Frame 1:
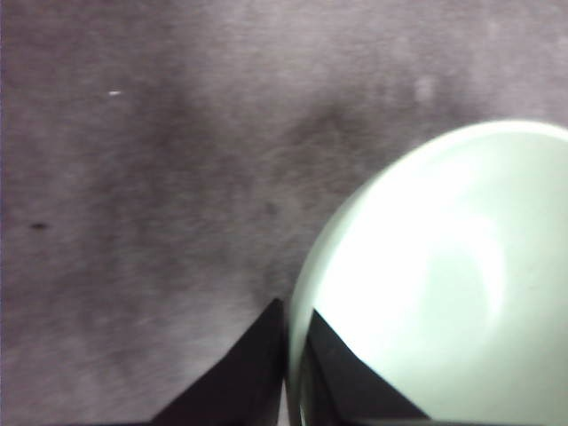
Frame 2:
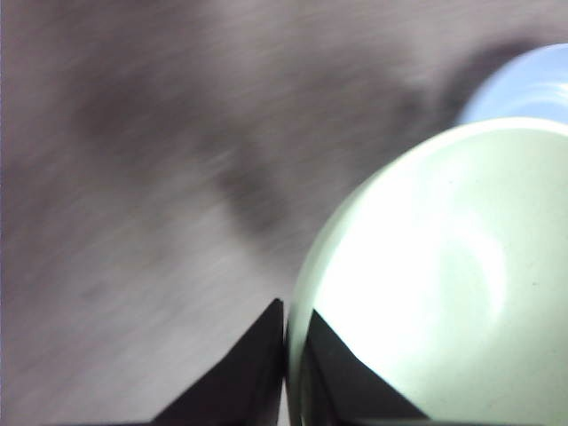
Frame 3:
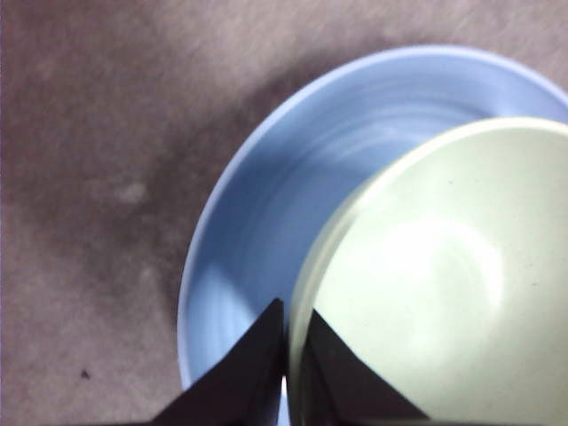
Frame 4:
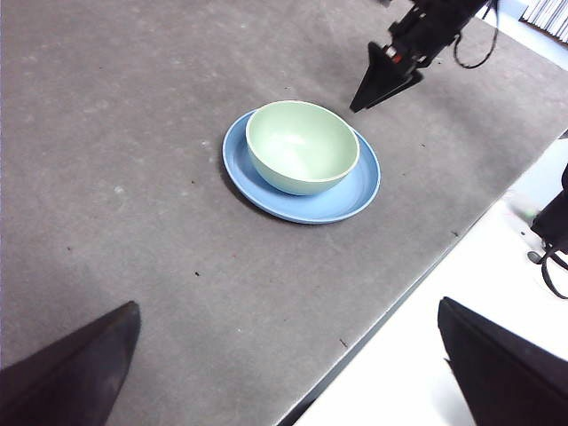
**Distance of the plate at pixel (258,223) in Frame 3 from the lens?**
15 centimeters

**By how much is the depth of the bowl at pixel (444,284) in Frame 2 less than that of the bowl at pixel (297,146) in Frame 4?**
38 centimeters

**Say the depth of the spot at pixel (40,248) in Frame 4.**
39 centimeters

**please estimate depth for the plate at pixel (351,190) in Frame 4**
51 centimeters

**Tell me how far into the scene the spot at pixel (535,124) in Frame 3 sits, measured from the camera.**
12 centimeters

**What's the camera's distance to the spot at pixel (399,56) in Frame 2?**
24 centimeters

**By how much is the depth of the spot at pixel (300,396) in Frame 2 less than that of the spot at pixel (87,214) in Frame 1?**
3 centimeters

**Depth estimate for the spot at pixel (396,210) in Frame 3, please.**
14 centimeters

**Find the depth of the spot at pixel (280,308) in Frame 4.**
40 centimeters

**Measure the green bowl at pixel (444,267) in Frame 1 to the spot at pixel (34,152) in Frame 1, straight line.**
14 centimeters

